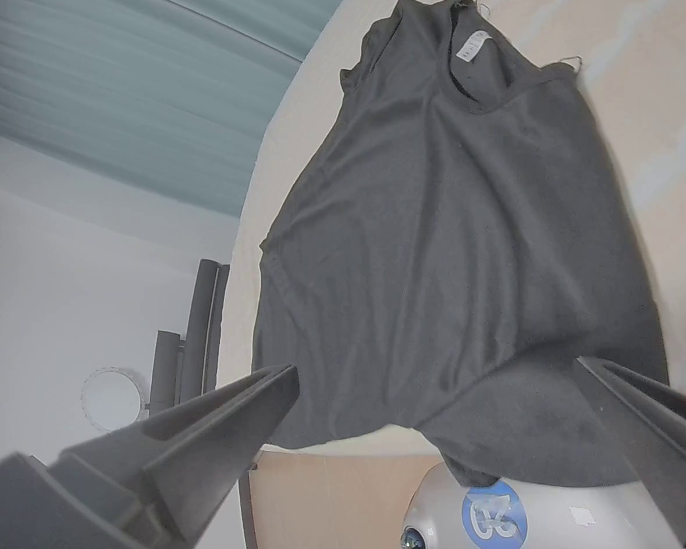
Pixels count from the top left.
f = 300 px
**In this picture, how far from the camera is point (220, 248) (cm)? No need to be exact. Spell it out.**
Two hundred sixty-nine centimetres

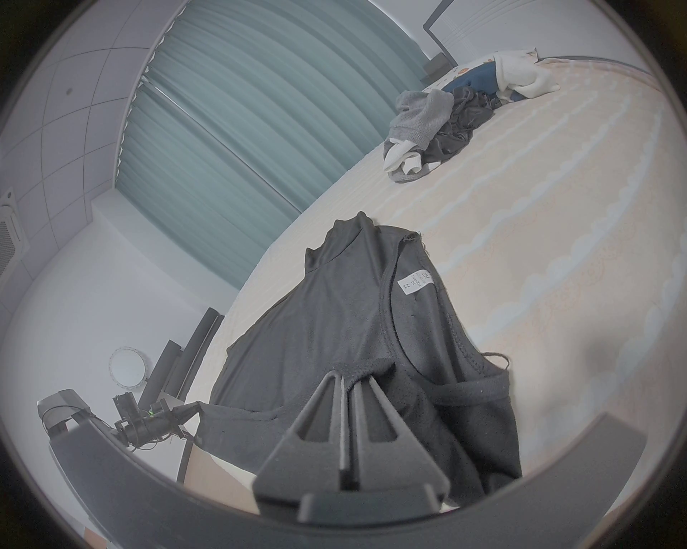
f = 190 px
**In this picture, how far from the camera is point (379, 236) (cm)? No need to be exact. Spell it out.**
Twenty-seven centimetres

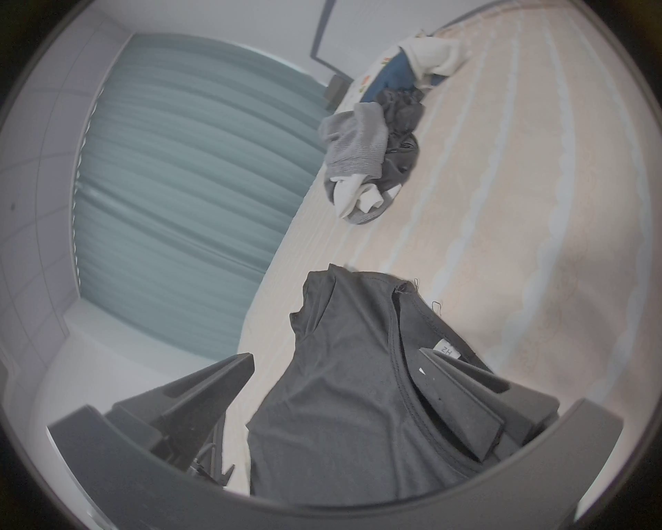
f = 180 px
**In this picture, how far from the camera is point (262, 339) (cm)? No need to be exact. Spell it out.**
Sixty-two centimetres

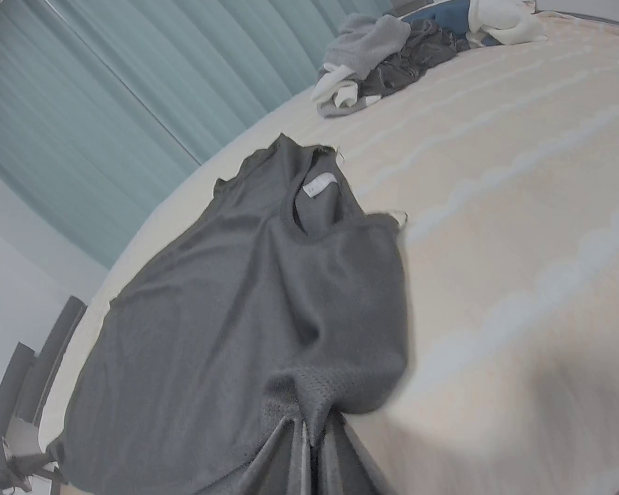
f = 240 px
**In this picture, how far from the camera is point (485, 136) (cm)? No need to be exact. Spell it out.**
Sixteen centimetres

